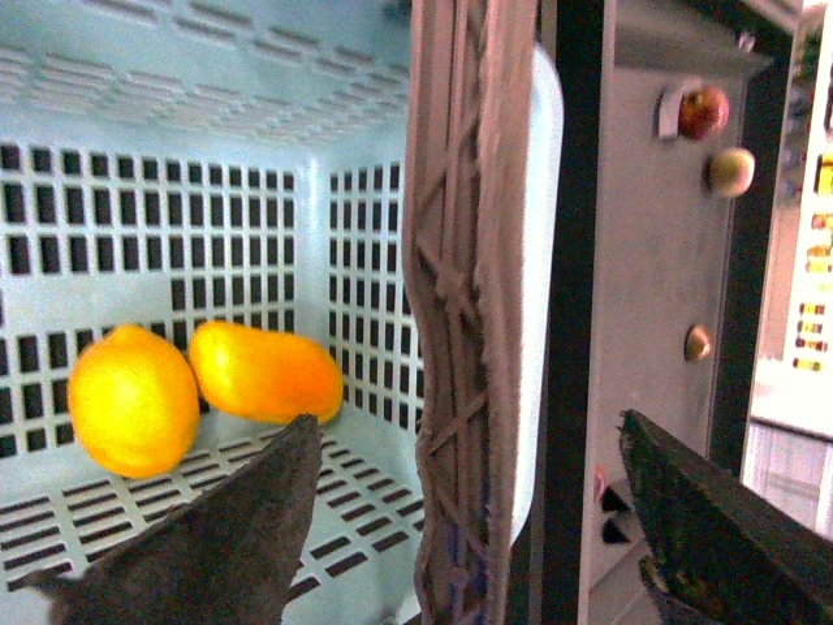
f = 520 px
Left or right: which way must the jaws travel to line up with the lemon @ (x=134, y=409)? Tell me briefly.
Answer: Left, I think.
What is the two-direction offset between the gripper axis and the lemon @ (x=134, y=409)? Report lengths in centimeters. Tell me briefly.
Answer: Go 16.2 cm left and 11.3 cm down.
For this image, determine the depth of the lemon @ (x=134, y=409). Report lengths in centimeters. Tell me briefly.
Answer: 28.1 cm or so.
